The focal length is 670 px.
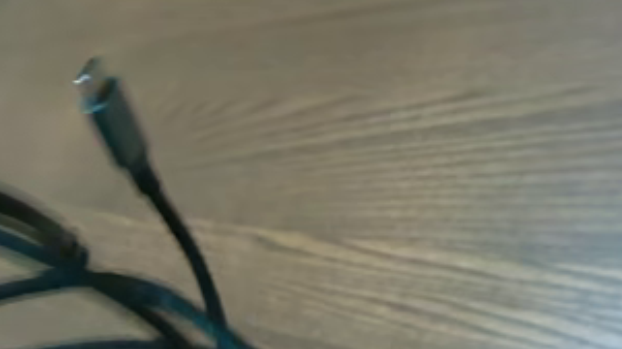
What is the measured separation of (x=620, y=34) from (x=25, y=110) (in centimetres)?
67.2

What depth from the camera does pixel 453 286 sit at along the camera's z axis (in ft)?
1.349

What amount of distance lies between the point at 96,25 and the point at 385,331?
592 millimetres

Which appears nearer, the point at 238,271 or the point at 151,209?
the point at 238,271

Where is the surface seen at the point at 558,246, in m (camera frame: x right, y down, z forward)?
(0.138, 0.040, 0.390)

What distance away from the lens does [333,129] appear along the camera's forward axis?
525 millimetres

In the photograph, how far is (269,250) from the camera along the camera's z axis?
0.497 metres

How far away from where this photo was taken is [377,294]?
17.13 inches

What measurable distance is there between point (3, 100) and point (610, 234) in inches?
30.32

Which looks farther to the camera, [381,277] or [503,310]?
[381,277]

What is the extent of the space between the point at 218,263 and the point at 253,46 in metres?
0.220

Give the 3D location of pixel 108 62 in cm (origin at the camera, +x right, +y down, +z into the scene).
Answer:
(-23.6, -13.0, 76.0)

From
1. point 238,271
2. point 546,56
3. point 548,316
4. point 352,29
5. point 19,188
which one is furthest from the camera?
point 19,188

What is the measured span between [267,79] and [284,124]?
0.061m

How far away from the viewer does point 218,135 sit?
59.4 cm

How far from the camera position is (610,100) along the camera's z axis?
0.417 metres

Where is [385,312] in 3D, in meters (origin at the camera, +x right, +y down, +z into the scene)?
(0.045, 0.086, 0.425)

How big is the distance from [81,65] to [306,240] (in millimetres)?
454

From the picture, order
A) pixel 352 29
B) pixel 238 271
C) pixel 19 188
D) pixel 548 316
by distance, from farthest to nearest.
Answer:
pixel 19 188, pixel 352 29, pixel 238 271, pixel 548 316

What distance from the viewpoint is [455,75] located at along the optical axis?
48.7cm

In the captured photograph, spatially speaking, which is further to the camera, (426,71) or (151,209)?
(151,209)

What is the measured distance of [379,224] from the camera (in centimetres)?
46.0

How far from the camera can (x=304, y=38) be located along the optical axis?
595 millimetres
